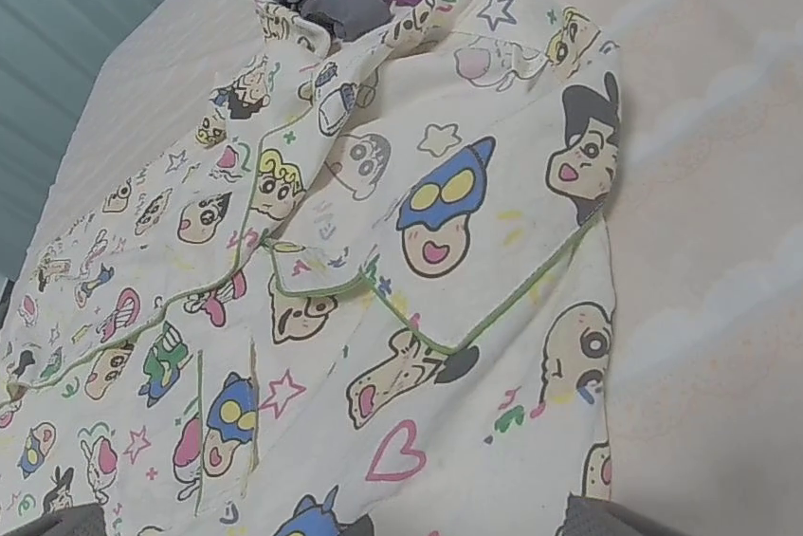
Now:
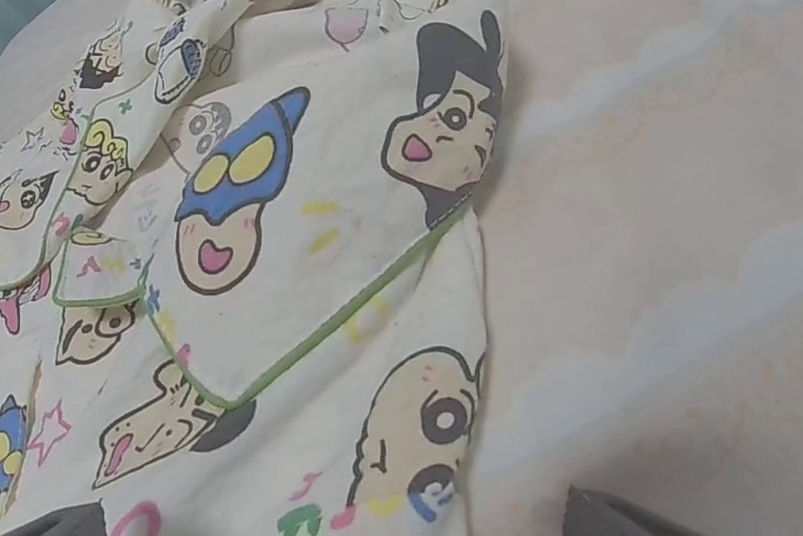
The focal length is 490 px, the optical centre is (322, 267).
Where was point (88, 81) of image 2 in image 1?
[237, 112]
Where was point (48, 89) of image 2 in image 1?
[176, 114]
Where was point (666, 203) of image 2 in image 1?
[726, 208]
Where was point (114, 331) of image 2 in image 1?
[321, 313]
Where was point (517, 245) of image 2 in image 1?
[628, 241]
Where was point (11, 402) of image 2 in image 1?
[235, 377]
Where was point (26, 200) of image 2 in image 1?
[205, 218]
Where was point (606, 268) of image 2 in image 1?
[687, 255]
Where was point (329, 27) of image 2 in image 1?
[459, 67]
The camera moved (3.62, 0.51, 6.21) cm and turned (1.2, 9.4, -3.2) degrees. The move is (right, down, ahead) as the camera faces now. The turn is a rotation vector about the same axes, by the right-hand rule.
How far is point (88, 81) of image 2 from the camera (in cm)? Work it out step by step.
Match in image 1: (237, 112)
Lens distortion: too large to triangulate
Depth by eye ≈ 29.0 cm
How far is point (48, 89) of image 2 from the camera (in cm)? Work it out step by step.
Match in image 1: (176, 114)
Lens distortion: too large to triangulate
Depth by eye ≈ 46.0 cm
